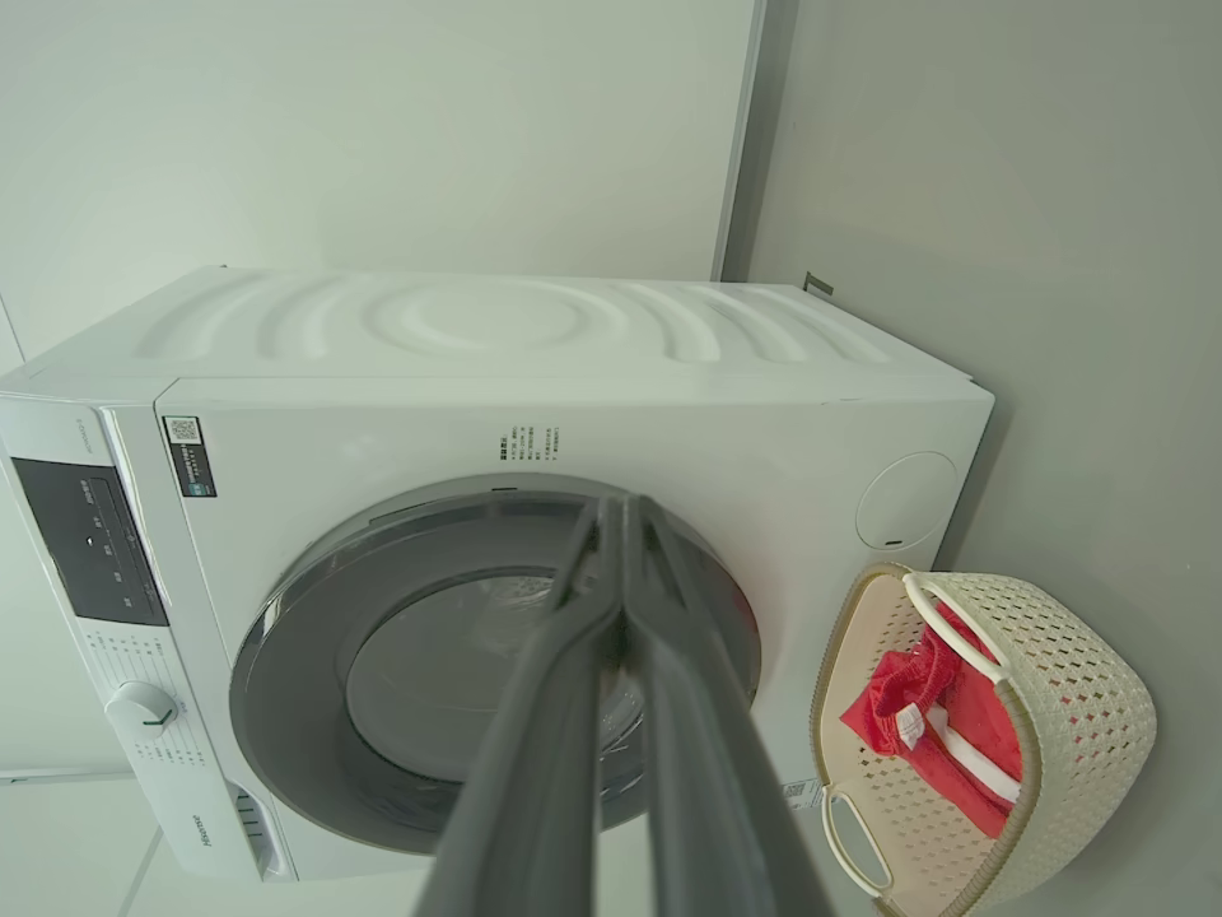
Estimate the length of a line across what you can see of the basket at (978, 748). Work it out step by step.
Physical span ≈ 28.4 cm
Edge pixels: (813, 731), (1140, 766)
Span in pixels = sqrt((1140 - 813)^2 + (766 - 731)^2) = 329 px
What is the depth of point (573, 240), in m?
0.976
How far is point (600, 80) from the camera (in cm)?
87.1
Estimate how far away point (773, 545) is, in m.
0.556
